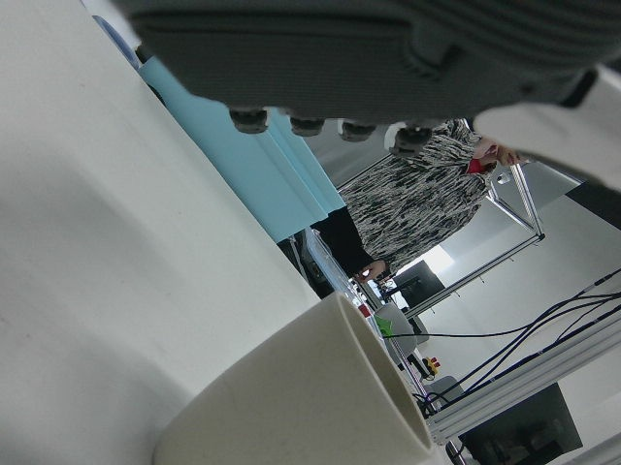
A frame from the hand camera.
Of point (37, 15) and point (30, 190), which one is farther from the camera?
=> point (37, 15)
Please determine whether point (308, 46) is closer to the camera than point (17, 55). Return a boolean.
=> true
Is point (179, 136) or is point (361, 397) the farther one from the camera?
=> point (179, 136)
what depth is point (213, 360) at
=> about 29.6 centimeters
